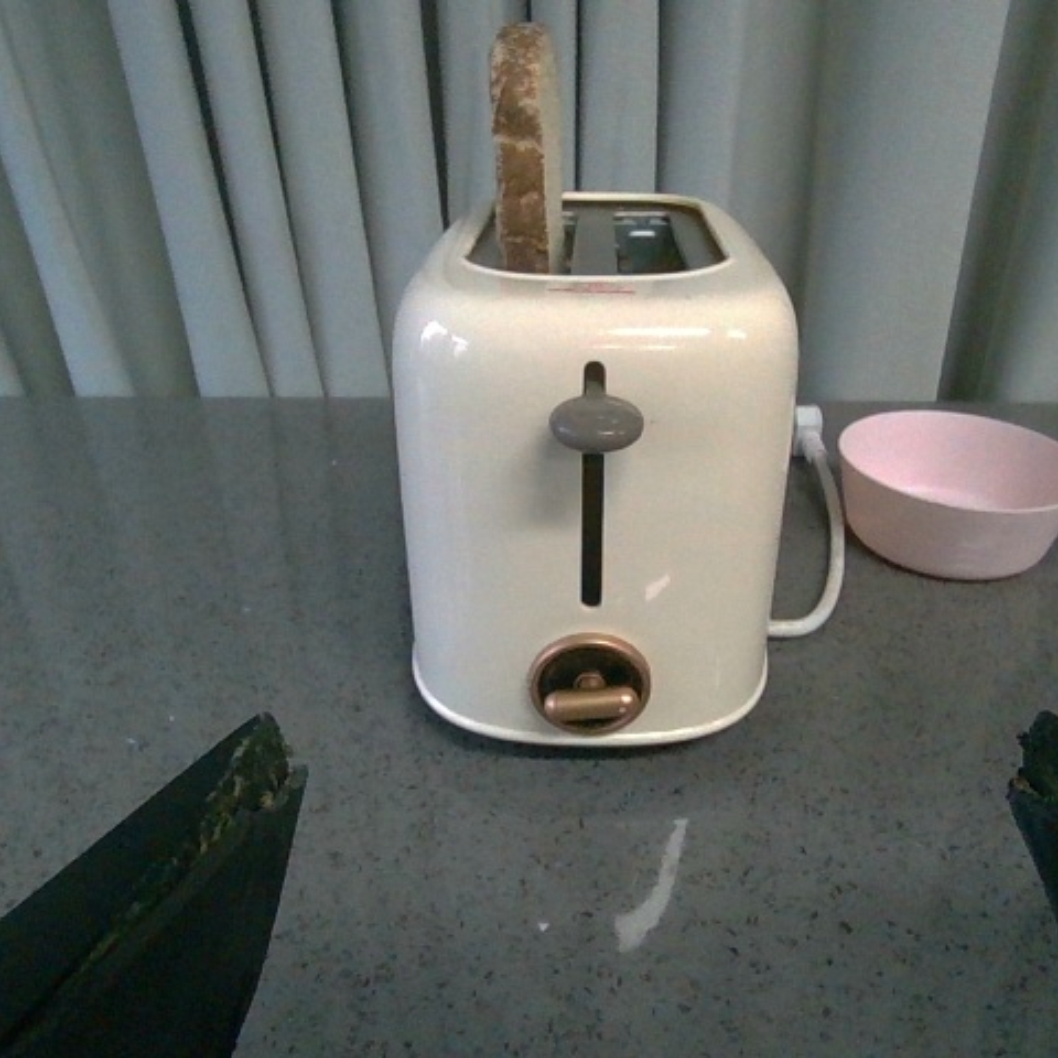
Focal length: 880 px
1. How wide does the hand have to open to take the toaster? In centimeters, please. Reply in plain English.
Around 11.7 centimetres, I'd say.
